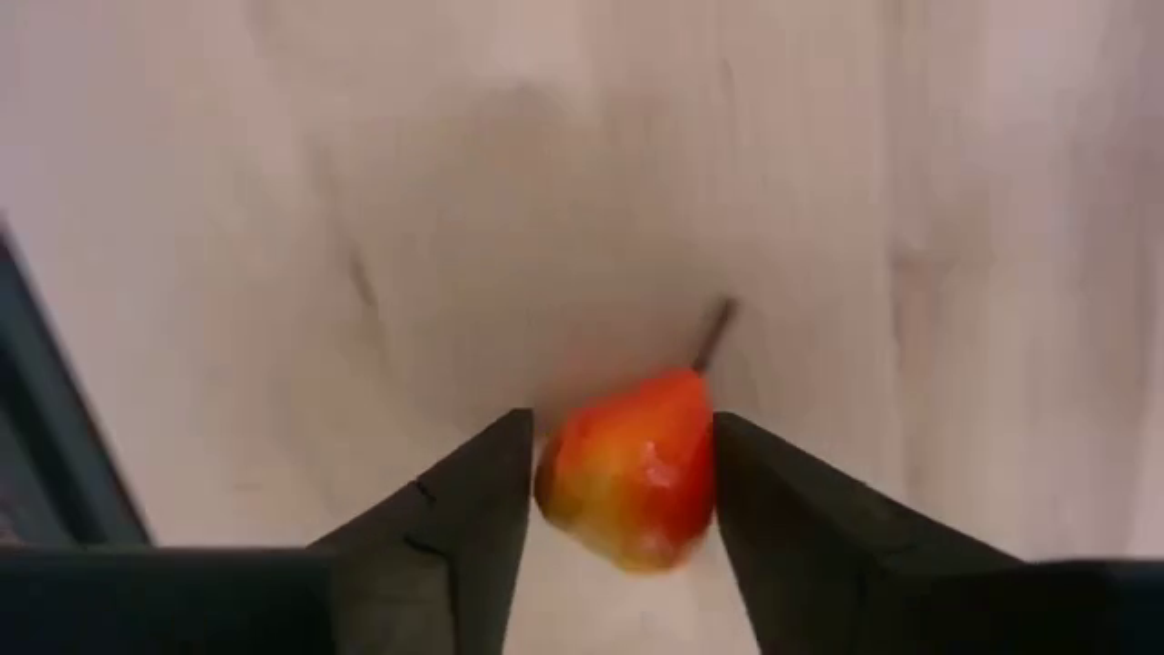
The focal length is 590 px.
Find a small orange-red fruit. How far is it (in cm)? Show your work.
Location: (628, 490)
Opposite edges: (564, 421), (712, 439)
Span in pixels = sqrt((712 - 564)^2 + (439 - 421)^2) = 149 px
True span ≈ 2.5 cm
Distance = focal length * true span / span in pixels = 590 * 2.5 / 149 = 9.9 cm
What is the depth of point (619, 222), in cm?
10.0
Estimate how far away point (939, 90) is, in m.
0.097
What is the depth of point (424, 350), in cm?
10.5
